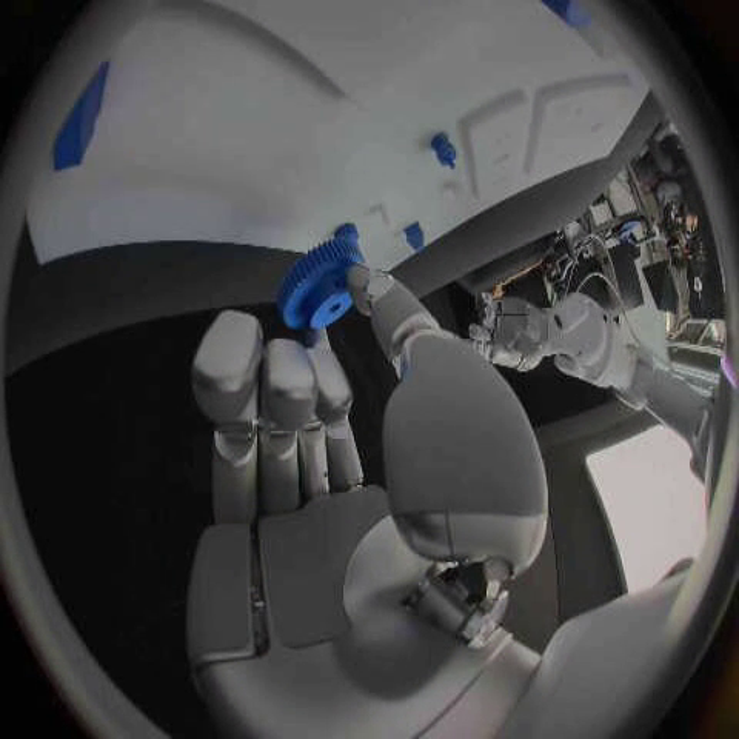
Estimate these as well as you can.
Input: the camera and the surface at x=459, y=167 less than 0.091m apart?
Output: no
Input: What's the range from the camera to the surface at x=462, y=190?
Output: ~0.167m
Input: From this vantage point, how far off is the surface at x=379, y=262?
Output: ~0.276m
